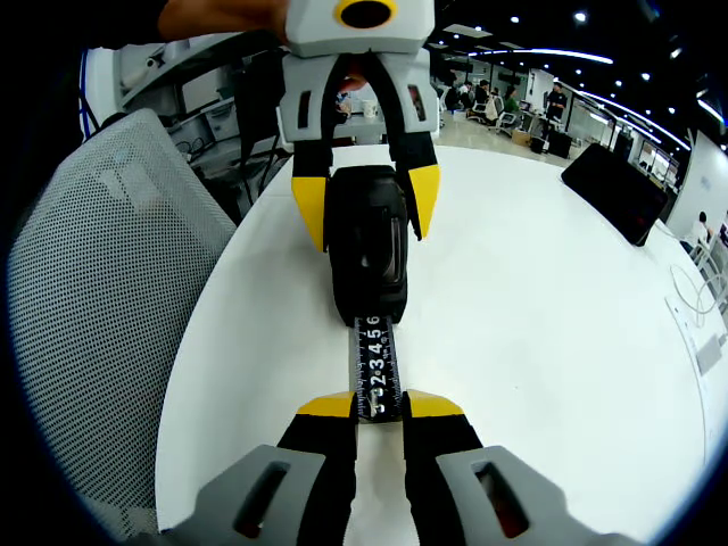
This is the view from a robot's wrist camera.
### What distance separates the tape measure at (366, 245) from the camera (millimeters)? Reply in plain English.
119 millimetres from the camera.

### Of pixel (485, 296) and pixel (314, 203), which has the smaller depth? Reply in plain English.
The closer one is pixel (314, 203).

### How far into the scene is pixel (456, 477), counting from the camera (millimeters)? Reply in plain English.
Its depth is about 44 millimetres.

